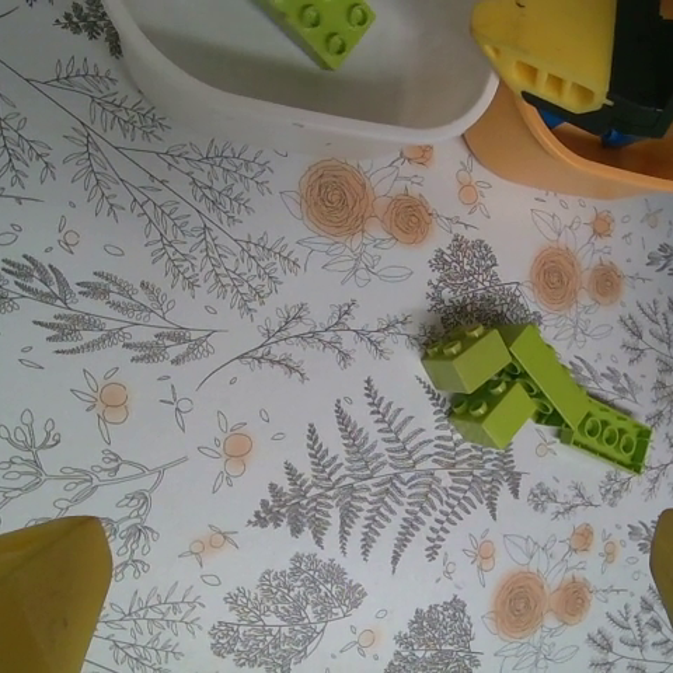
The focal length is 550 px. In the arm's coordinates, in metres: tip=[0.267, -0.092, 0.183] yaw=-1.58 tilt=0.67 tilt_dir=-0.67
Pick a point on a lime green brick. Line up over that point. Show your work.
Lime green brick: at (459, 363)
Where the gripper would land: (212, 437)
Error right in the picture ≈ 0.112 m
Error up in the picture ≈ 0.031 m
Picture right, in the arm's axes = (cos(yaw), sin(yaw)) = (cos(-1.58), sin(-1.58)) = (-0.009, -1.000)
Picture up, in the arm's axes = (-sin(yaw), cos(yaw)) = (1.000, -0.009)
Move = error right × picture right + error up × picture up = 0.112 × (-0.009, -1.000) + 0.031 × (1.000, -0.009) = (0.030, -0.112) m
Goal = tip + move = (0.267, -0.092) + (0.030, -0.112) = (0.297, -0.204) m
Length of the move = √(0.030² + (-0.112)²) = 0.116 m
Lined up to begin with (within 0.02 m)? 0.116 ≥ 0.02, so no
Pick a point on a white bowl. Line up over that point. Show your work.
White bowl: at (211, 62)
Where the gripper would land: (212, 437)
Error right in the picture ≈ -0.004 m
Error up in the picture ≈ 0.170 m
Picture right, in the arm's axes = (cos(yaw), sin(yaw)) = (cos(-1.58), sin(-1.58)) = (-0.009, -1.000)
Picture up, in the arm's axes = (-sin(yaw), cos(yaw)) = (1.000, -0.009)
Move = error right × picture right + error up × picture up = -0.004 × (-0.009, -1.000) + 0.170 × (1.000, -0.009) = (0.170, 0.002) m
Goal = tip + move = (0.267, -0.092) + (0.170, 0.002) = (0.437, -0.090) m
Length of the move = √(0.170² + 0.002²) = 0.170 m
Lined up to begin with (within 0.02 m)? 0.170 ≥ 0.02, so no
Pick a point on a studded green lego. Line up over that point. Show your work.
Studded green lego: at (614, 438)
Where the gripper would land: (212, 437)
Error right in the picture ≈ 0.235 m
Error up in the picture ≈ -0.015 m
Picture right, in the arm's axes = (cos(yaw), sin(yaw)) = (cos(-1.58), sin(-1.58)) = (-0.009, -1.000)
Picture up, in the arm's axes = (-sin(yaw), cos(yaw)) = (1.000, -0.009)
Move = error right × picture right + error up × picture up = 0.235 × (-0.009, -1.000) + (-0.015) × (1.000, -0.009) = (-0.017, -0.235) m
Goal = tip + move = (0.267, -0.092) + (-0.017, -0.235) = (0.250, -0.327) m
Length of the move = √((-0.017)² + (-0.235)²) = 0.236 m
Lined up to begin with (within 0.02 m)? 0.236 ≥ 0.02, so no
